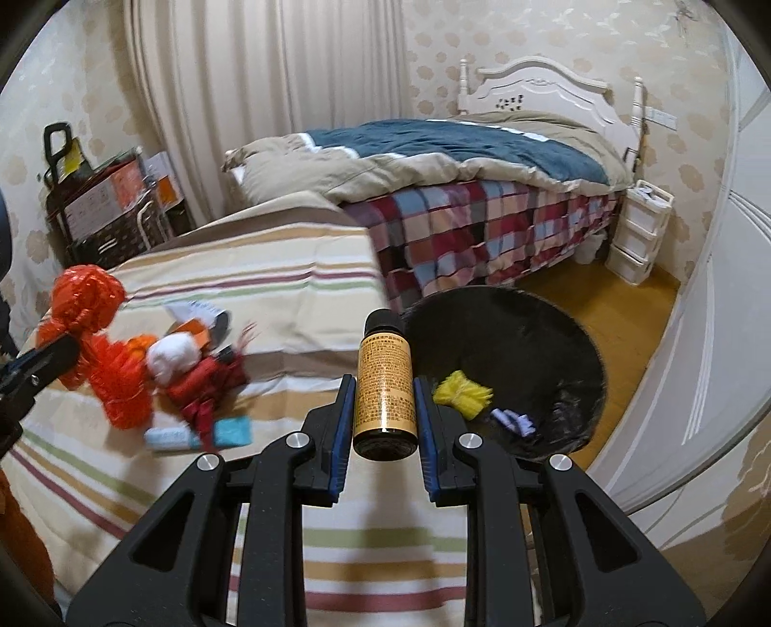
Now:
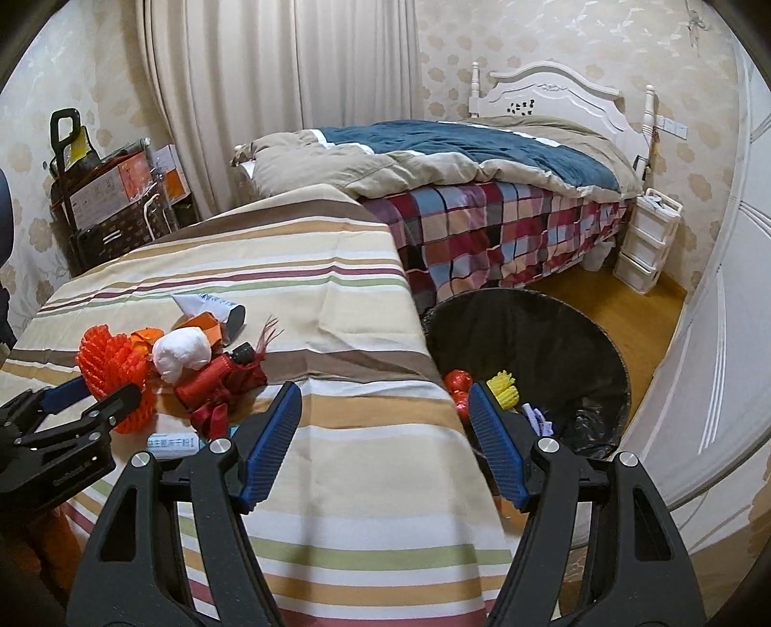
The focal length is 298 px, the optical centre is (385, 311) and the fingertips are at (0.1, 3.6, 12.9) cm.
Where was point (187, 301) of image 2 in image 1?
[178, 308]
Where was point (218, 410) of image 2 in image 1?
[204, 406]
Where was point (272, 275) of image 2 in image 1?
[256, 281]
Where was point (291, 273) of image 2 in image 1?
[273, 279]
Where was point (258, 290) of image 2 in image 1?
[243, 296]
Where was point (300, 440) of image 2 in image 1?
[274, 430]
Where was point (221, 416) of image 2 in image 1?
[206, 411]
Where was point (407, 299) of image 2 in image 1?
[380, 301]
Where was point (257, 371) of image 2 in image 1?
[237, 370]
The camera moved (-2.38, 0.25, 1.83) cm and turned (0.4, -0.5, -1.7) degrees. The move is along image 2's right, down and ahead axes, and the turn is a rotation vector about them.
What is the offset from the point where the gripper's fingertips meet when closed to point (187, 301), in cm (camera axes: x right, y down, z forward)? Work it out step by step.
Same point in image 1: (178, 308)
Lens distortion: too large to triangulate
Depth by eye: about 24.1 cm
Right of the camera: about -19.2 cm
Down from the camera: about -1.0 cm
Offset = (right, down, depth) - fingertips = (-19.2, -1.0, 24.1) - (0.1, 3.6, 12.9) = (-19.3, -4.6, 11.2) cm
Between the fingers? no
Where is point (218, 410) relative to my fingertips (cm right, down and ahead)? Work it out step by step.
Same point in image 1: (204, 406)
Lens distortion: too large to triangulate
Depth by eye: about 15.7 cm
Right of the camera: about -10.5 cm
Down from the camera: about 6.2 cm
Offset = (right, down, depth) - fingertips = (-10.5, 6.2, 15.7) - (0.1, 3.6, 12.9) = (-10.6, 2.6, 2.8) cm
Between the fingers? no
